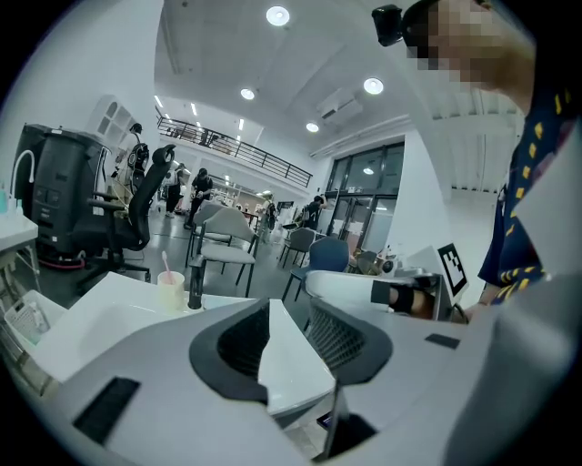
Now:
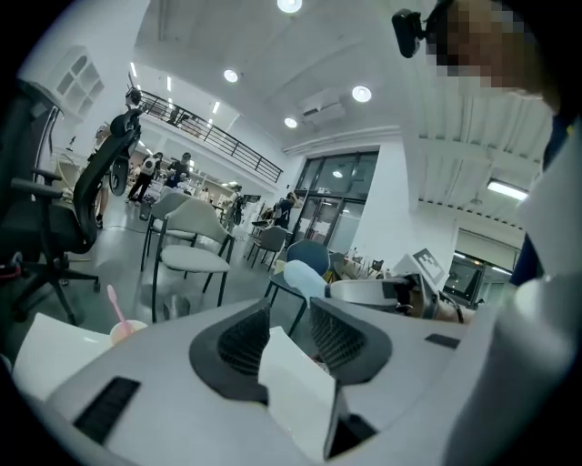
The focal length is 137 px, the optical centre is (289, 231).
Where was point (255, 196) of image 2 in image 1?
[288, 202]
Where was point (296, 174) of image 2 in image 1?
[326, 176]
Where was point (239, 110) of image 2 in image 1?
[262, 124]
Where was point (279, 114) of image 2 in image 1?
[300, 120]
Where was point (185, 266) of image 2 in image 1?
[217, 257]
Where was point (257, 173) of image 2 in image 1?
[288, 180]
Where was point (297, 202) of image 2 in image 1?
[326, 203]
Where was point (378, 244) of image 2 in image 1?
[414, 240]
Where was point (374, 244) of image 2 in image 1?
[409, 241]
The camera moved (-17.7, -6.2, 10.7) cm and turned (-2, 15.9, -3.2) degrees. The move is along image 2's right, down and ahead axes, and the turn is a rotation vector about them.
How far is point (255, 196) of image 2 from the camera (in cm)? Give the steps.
In image 1: (288, 202)
Lens distortion: small
Without the rotation = (288, 202) rotated by (2, -15.9, 3.2) degrees = (251, 195)
Parallax in x = 251 − 255 = -4 px, too small to triangulate
Depth ≈ 640.6 cm
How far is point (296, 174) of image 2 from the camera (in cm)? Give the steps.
In image 1: (326, 176)
Lens distortion: small
Without the rotation = (326, 176) rotated by (2, -15.9, 3.2) degrees = (290, 174)
Parallax in x = 290 − 296 = -6 px, too small to triangulate
Depth ≈ 558.9 cm
